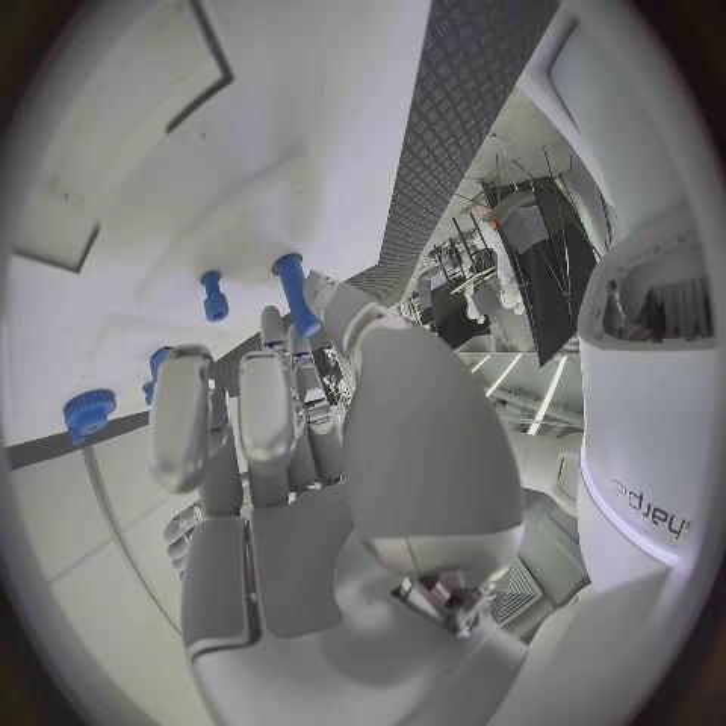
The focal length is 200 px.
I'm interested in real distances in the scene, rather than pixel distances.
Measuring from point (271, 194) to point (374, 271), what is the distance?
19.8 centimetres

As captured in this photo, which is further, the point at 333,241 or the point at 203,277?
the point at 333,241

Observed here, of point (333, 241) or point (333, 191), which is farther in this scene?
point (333, 241)

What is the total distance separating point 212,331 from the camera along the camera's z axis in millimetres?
153

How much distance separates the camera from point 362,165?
0.088 meters

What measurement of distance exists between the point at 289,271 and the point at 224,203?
0.188 ft

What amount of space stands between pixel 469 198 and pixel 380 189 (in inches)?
84.04

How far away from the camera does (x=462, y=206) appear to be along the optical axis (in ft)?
5.408

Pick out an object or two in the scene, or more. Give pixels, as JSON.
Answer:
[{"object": "board", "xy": [150, 183]}]

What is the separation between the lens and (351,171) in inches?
3.51

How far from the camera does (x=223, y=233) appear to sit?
0.253 ft

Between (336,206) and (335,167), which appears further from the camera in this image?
(336,206)

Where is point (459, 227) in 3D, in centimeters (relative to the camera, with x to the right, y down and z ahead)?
(122.3, -128.4, 203.4)

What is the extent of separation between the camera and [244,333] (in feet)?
0.664

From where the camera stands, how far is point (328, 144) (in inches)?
2.69

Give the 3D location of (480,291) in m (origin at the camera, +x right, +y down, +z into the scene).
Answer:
(1.465, -0.673, 2.082)

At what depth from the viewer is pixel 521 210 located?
45.14 inches

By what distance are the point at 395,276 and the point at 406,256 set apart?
0.064 m
